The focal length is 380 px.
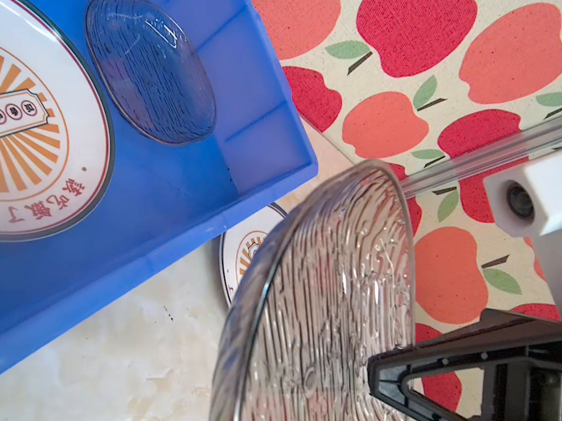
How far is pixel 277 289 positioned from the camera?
0.429 feet

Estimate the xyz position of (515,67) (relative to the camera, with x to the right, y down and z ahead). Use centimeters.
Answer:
(35.7, -20.7, 72.2)

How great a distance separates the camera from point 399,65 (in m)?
0.678

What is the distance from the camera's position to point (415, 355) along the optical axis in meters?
0.191

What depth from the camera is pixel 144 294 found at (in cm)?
29.3

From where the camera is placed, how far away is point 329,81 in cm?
67.9

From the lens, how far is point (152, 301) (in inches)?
11.73

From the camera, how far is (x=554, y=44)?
69.2 cm

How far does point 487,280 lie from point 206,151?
0.636 metres

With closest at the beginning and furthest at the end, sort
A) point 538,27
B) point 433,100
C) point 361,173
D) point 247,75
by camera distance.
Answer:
1. point 361,173
2. point 247,75
3. point 538,27
4. point 433,100

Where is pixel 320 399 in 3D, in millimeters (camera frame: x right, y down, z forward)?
(14, 72, 157)

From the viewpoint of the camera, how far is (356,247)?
0.598ft

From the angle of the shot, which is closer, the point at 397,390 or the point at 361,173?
the point at 361,173

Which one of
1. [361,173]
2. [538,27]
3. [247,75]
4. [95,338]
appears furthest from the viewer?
[538,27]

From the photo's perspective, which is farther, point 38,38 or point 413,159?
point 413,159

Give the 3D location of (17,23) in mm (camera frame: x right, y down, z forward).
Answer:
(-190, -127, 251)

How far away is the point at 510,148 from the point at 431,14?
1.194 feet

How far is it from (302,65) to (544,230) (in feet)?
1.650

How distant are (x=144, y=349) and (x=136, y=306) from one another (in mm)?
32

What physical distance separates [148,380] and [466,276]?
719 mm

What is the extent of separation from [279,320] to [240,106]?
1.043 ft

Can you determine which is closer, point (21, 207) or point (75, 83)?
point (21, 207)

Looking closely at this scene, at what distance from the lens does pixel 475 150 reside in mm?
884
